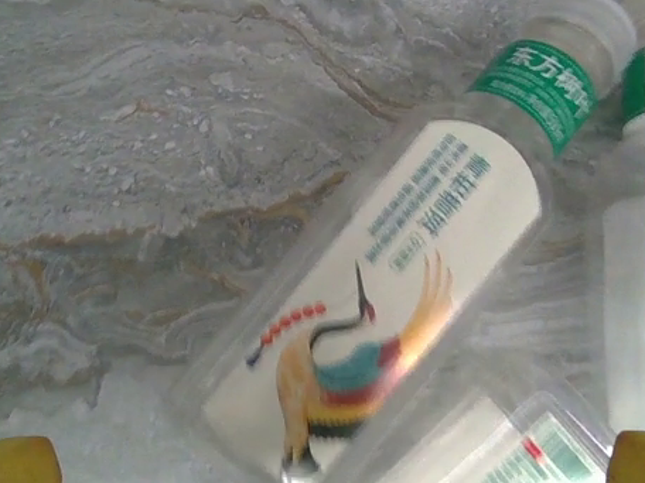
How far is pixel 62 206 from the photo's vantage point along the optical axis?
0.709 ft

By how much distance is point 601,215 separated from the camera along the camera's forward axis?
0.233 meters

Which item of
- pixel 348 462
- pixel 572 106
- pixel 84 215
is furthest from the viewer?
pixel 84 215

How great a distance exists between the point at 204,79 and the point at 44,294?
10.6cm

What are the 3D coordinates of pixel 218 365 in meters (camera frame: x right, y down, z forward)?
(-0.030, 0.035, 0.157)

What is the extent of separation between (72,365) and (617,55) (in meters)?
0.229

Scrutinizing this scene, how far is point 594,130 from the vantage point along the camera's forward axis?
24.0 cm

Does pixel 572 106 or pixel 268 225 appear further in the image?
pixel 268 225

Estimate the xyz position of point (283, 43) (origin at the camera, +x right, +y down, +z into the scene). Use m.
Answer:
(-0.016, -0.083, 0.235)

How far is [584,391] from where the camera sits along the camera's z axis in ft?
0.721

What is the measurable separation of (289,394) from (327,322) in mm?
22

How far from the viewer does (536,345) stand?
8.73 inches

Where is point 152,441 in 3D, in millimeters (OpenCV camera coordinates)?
(-64, 75, 204)

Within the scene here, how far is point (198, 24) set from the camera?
23.4 cm

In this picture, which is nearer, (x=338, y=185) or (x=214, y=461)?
(x=214, y=461)

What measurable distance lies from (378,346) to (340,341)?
0.036 feet

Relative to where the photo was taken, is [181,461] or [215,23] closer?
[181,461]

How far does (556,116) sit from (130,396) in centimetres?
18.1

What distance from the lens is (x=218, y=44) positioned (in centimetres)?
23.3

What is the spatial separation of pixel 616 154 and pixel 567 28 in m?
0.052

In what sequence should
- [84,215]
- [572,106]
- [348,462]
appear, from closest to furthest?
[348,462] → [572,106] → [84,215]

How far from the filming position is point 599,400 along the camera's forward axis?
22.0cm

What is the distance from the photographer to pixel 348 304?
0.508 ft
